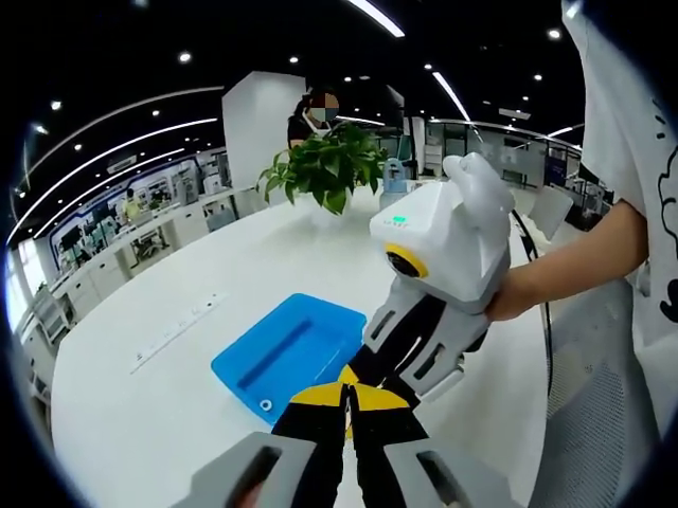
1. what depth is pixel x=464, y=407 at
Estimated at 19.4cm.
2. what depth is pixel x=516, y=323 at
Estimated at 28.4cm.
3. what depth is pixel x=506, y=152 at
Estimated at 406.7cm.
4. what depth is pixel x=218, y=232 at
Estimated at 85.2cm.
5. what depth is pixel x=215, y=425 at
Estimated at 18.7cm.
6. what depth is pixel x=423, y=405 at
Estimated at 20.8cm.
